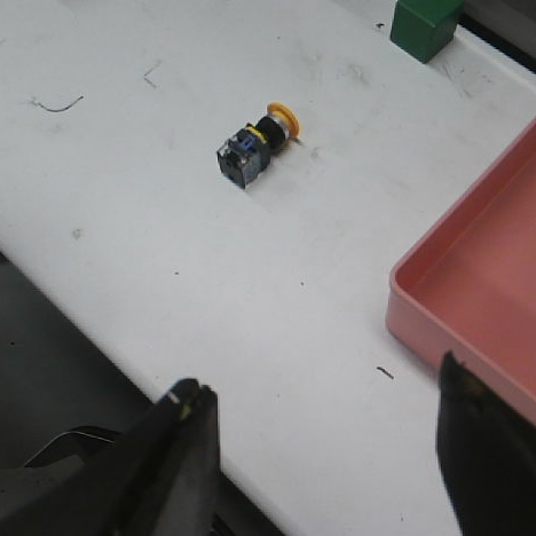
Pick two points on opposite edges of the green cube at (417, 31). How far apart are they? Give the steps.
Real size ≈ 6.2 cm
Opposite edges: (391, 31), (454, 31)
Apparent size = 454 - 391 = 63 px
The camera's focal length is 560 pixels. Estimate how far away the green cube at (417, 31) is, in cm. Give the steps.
Distance = focal length × real size / apparent size = 560 × 6.2 / 63 = 55.1 cm
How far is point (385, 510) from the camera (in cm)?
41.5
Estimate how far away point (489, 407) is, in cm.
9.4
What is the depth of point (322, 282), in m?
0.482
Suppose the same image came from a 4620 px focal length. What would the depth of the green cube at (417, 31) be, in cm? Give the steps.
Distance = focal length × real size / apparent size = 4620 × 6.2 / 63 = 454.7 cm
